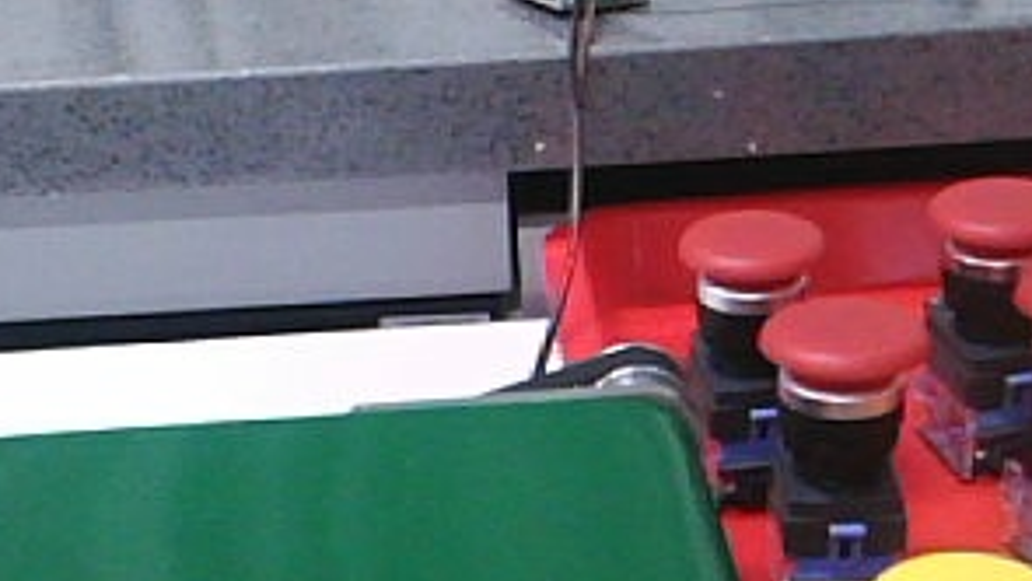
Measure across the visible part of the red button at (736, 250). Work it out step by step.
Real span ≈ 3.5 cm
Opposite edges: (680, 250), (820, 250)
Apparent span = 820 - 680 = 140 px
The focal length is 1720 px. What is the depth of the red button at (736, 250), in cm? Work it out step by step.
Depth = focal length · real span / apparent span = 1720 · 3.5 / 140 = 43.0 cm
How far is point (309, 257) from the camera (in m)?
0.59
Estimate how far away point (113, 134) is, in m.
0.55
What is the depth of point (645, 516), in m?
0.34
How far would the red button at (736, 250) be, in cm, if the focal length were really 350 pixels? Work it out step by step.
Depth = focal length · real span / apparent span = 350 · 3.5 / 140 = 8.8 cm
